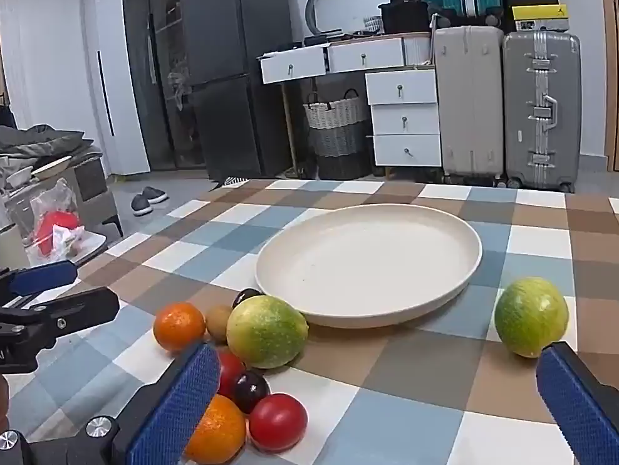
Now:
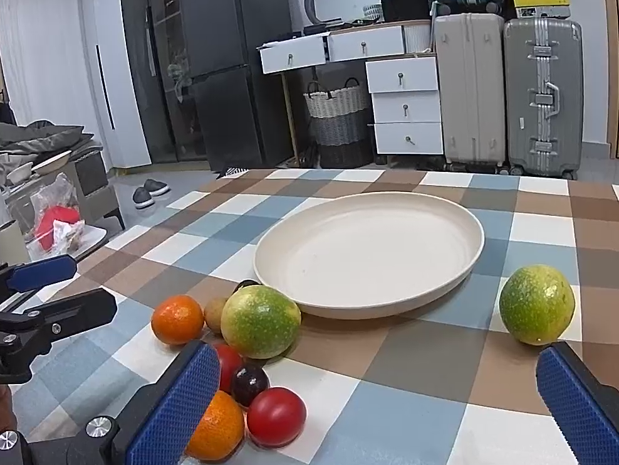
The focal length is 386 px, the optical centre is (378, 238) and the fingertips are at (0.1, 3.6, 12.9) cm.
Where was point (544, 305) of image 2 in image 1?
[535, 320]
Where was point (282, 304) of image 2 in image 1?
[290, 315]
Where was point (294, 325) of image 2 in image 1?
[303, 336]
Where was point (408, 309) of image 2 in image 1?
[407, 318]
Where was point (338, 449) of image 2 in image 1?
[337, 454]
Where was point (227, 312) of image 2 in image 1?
[233, 322]
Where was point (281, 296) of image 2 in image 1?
[288, 307]
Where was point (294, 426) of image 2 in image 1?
[295, 432]
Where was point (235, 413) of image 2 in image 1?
[237, 418]
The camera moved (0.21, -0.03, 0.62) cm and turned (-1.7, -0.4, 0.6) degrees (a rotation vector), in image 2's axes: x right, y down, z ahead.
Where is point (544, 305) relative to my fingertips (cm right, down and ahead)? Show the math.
Same point in image 1: (535, 320)
Lens distortion: too large to triangulate
Depth by eye ≈ 22.6 cm
Right of the camera ≈ 10.5 cm
Down from the camera ≈ 4.3 cm
Offset = (right, down, depth) - fingertips = (10.5, 4.3, 22.6) - (0.1, 3.6, 12.9) = (10.4, 0.7, 9.7) cm
Would closing now pinch that exact spot? no
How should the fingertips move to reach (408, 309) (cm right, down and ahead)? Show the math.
Same point in image 1: (407, 318)
Lens distortion: small
With the camera's turn undone = (407, 318) rotated by (1.7, 0.4, -0.6) degrees = (410, 306)
Parallax in y = 306 - 309 = -3 px, too small to triangulate
Depth by eye ≈ 28.1 cm
Right of the camera = (x - centre x) · depth / focal length = (408 - 378) · 28.1 / 386 = 2.2 cm
Down from the camera = (y - centre y) · depth / focal length = (309 - 238) · 28.1 / 386 = 5.2 cm
Offset = (right, down, depth) - fingertips = (2.2, 5.2, 28.1) - (0.1, 3.6, 12.9) = (2.1, 1.6, 15.2) cm
Would closing now pinch that exact spot? no
